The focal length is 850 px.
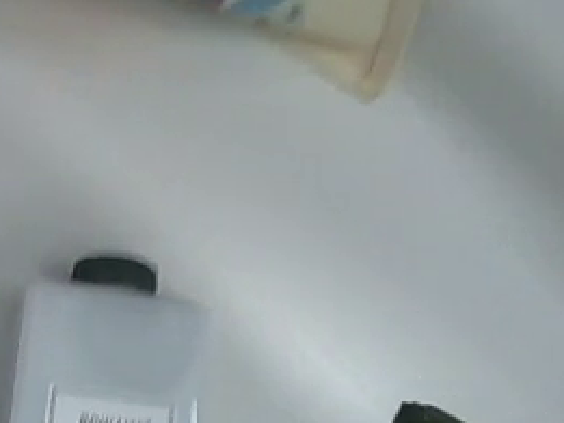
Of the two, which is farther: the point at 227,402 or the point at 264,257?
the point at 264,257

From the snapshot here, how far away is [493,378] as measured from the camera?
43.3 cm

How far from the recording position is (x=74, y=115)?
397mm

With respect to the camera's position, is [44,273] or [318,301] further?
[318,301]

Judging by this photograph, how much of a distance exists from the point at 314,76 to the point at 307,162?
5.1 centimetres

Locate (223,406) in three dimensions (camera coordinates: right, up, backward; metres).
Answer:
(-0.026, -0.088, -0.371)

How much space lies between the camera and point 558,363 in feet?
1.49

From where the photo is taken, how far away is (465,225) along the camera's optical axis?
46.4cm

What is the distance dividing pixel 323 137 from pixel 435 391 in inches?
5.54

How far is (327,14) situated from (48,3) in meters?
0.14

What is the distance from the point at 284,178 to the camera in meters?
0.43

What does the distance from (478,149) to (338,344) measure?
0.487 feet

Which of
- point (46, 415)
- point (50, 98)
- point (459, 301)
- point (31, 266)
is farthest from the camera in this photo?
point (459, 301)

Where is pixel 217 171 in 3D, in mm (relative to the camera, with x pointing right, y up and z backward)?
(-32, 19, -416)

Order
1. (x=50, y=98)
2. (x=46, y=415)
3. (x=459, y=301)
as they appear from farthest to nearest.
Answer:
(x=459, y=301), (x=50, y=98), (x=46, y=415)

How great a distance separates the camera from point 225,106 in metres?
0.43

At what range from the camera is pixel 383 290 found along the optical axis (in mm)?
428

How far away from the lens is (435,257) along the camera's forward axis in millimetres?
448

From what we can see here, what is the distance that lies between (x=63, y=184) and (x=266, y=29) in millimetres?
147

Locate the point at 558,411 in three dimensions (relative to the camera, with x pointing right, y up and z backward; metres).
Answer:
(0.140, -0.103, -0.442)

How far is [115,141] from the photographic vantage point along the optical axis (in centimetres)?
40.1

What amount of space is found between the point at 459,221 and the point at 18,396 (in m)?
0.26

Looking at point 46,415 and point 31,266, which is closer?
point 46,415
